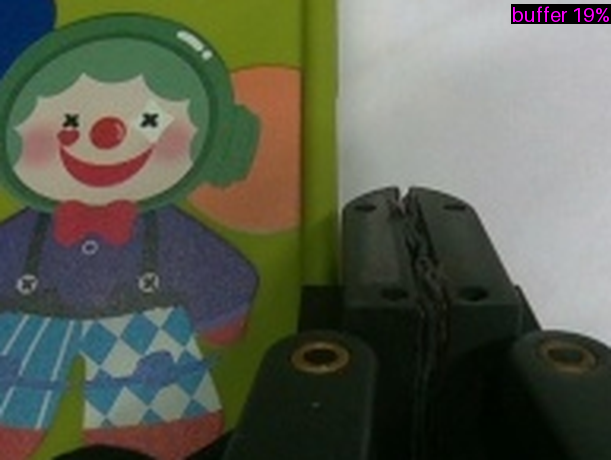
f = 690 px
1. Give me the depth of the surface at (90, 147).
112 mm.
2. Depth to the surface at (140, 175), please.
110 mm.
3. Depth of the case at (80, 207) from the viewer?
108 mm.
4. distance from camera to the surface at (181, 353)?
99 mm.
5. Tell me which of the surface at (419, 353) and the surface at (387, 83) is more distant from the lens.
The surface at (387, 83).
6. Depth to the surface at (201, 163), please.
111 mm.
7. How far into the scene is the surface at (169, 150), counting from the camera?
112 mm.
